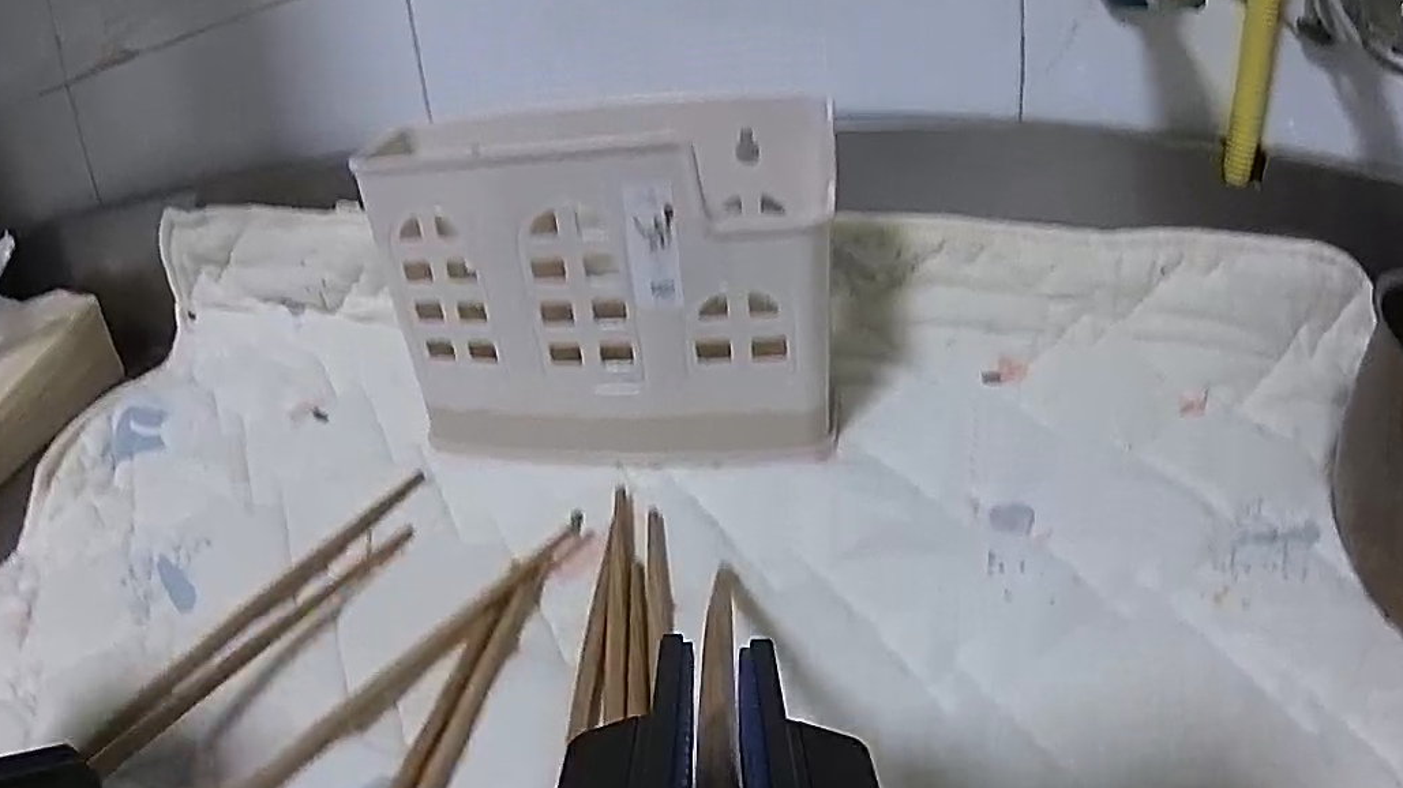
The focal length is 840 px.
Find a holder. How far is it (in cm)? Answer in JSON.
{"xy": [599, 291], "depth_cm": 32.0}
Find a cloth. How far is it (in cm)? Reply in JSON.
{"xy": [1117, 619], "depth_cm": 26.4}
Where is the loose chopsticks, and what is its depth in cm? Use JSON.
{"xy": [458, 686], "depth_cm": 26.4}
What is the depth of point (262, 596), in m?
0.308
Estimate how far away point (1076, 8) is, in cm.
34.8
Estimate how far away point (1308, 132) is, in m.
0.345
